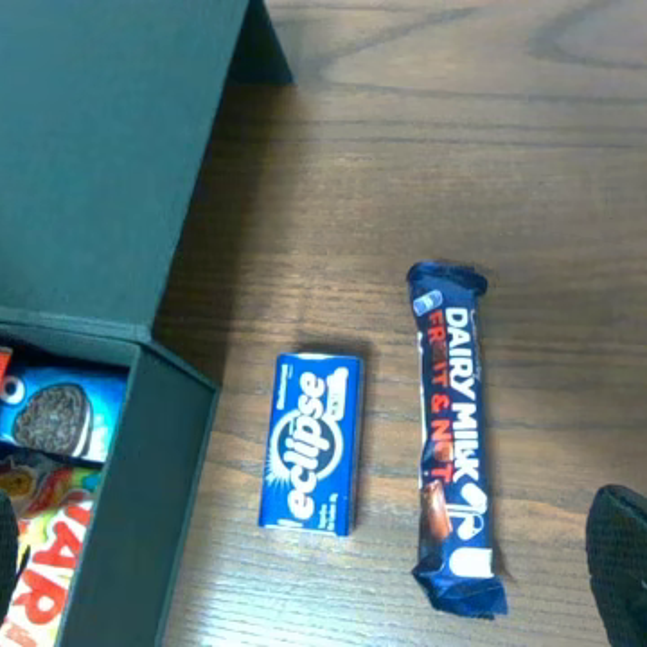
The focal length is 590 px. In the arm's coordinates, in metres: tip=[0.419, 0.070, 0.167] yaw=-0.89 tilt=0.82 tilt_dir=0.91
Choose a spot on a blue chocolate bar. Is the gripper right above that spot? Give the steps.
Blue chocolate bar: at (452, 432)
Spot straight below the gripper: (391, 541)
Error right in the image ≈ 0.030 m
Error up in the image ≈ 0.042 m
Image right, in the arm's axes = (cos(yaw), sin(yaw)) = (cos(-0.89), sin(-0.89)) = (0.629, -0.777)
Image up, in the arm's axes = (-sin(yaw), cos(yaw)) = (0.777, 0.629)
Move = error right · image right + error up · image up = 0.030 · (0.629, -0.777) + 0.042 · (0.777, 0.629) = (0.052, 0.003) m
Goal = tip + move = (0.419, 0.070) + (0.052, 0.003) = (0.471, 0.073) m
Length of the move = √(0.052² + 0.003²) = 0.052 m
Lined up (within 0.02 m)? 0.052 ≥ 0.02, so no
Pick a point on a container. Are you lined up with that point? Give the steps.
Container: at (47, 180)
Spot straight below the gripper: (391, 541)
Error right in the image ≈ -0.135 m
Error up in the image ≈ 0.149 m
Image right, in the arm's axes = (cos(yaw), sin(yaw)) = (cos(-0.89), sin(-0.89)) = (0.629, -0.777)
Image up, in the arm's axes = (-sin(yaw), cos(yaw)) = (0.777, 0.629)
Move = error right · image right + error up · image up = -0.135 · (0.629, -0.777) + 0.149 · (0.777, 0.629) = (0.031, 0.199) m
Goal = tip + move = (0.419, 0.070) + (0.031, 0.199) = (0.450, 0.269) m
Length of the move = √(0.031² + 0.199²) = 0.201 m
Lined up (within 0.02 m)? 0.201 ≥ 0.02, so no
